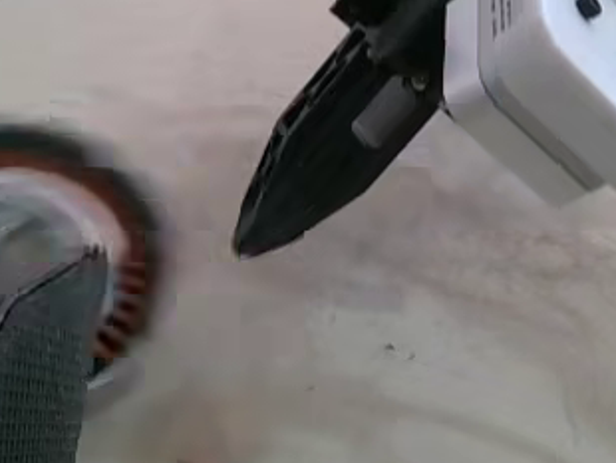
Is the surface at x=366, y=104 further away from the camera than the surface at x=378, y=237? No.
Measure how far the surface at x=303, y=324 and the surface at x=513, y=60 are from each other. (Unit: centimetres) 11.4
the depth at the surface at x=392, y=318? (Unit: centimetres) 24.8
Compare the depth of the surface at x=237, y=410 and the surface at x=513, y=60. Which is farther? surface at x=237, y=410
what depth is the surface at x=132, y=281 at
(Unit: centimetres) 20.9
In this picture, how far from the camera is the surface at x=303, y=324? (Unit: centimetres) 23.7
